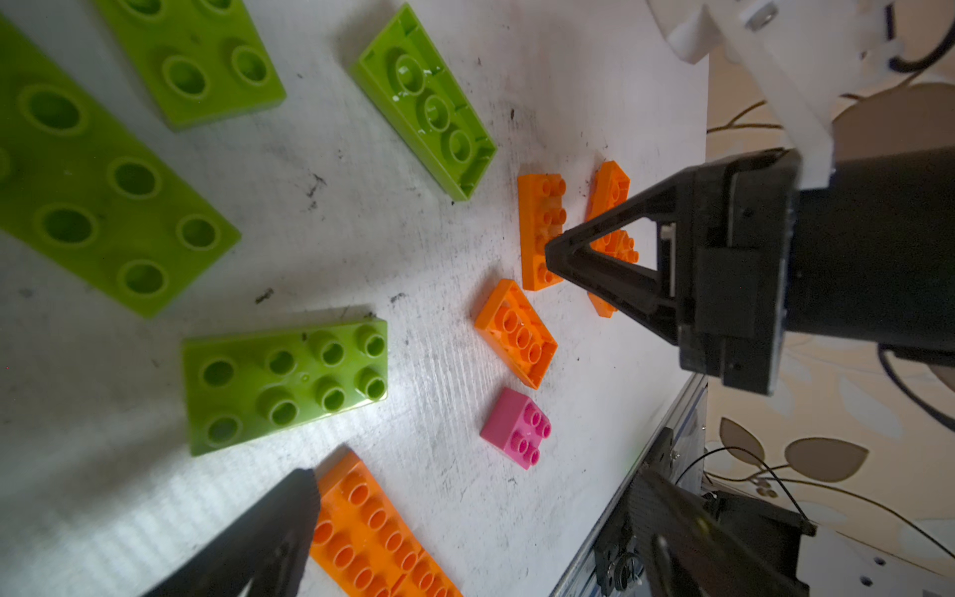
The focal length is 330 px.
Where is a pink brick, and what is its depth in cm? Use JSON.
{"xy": [516, 429], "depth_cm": 18.6}
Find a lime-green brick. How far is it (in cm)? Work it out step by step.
Pixel: (284, 382)
Opposite edges: (281, 330), (293, 427)
Size in pixels = √((293 − 281)² + (427 − 330)²) = 98 px
Real size ≈ 3.0 cm
Depth = focal length × real size ÷ size in pixels = 330 × 3.0 ÷ 98 = 10.1 cm
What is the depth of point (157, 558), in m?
0.10
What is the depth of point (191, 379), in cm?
9.3
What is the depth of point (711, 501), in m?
0.35
